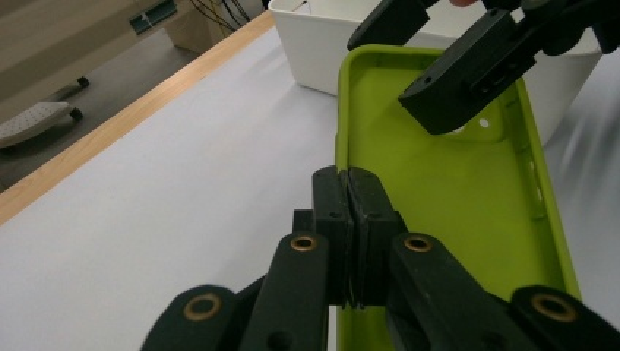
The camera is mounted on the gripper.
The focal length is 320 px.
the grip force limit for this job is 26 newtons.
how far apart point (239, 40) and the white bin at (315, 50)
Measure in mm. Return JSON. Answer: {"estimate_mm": 265}
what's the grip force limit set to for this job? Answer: 26 newtons
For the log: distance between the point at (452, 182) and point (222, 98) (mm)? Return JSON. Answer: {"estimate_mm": 346}
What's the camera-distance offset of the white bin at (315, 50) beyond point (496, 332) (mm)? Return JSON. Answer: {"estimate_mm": 268}
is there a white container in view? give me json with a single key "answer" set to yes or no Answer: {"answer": "yes"}
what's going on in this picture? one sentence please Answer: a black robot gripper with closed fingers is over a shallow green tray on a white surface, with another black gripper-like part and a white container near the top.
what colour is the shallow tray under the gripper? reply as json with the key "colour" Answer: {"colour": "green"}
